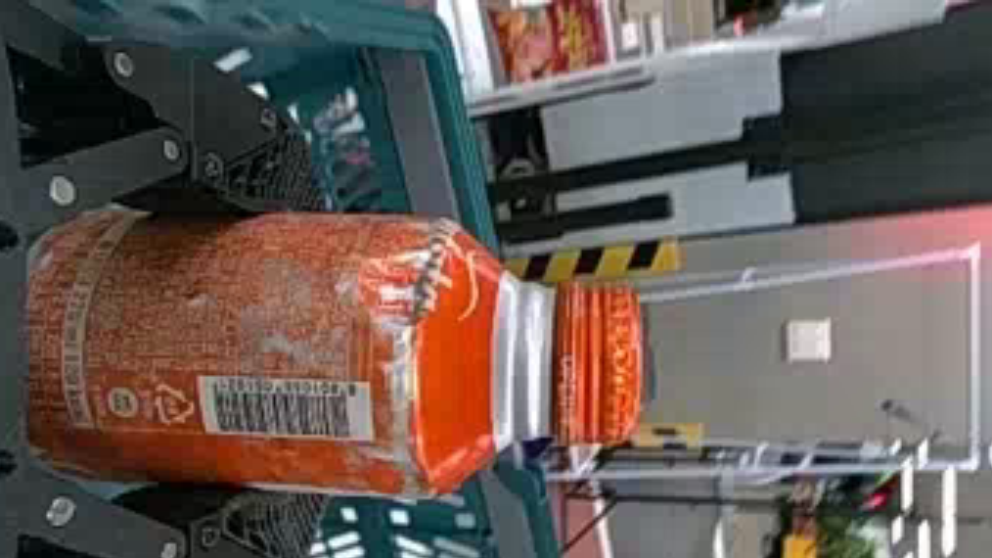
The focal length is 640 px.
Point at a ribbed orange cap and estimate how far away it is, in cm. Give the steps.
Position in the image: (600, 362)
Endpoints: (598, 283), (598, 444)
Span in the image = 444 − 283 = 161 px
Real span ≈ 3.8 cm
Depth = focal length × real span ÷ span in the image = 640 × 3.8 ÷ 161 = 15.1 cm
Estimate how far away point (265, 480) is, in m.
0.136
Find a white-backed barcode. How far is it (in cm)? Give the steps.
Position in the image: (286, 409)
Endpoints: (283, 437), (286, 378)
Span in the image = √((286 − 283)² + (437 − 378)²) = 59 px
Real span ≈ 1.2 cm
Depth = focal length × real span ÷ span in the image = 640 × 1.2 ÷ 59 = 13.0 cm
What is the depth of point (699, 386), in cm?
217.2
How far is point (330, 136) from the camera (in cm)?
36.2
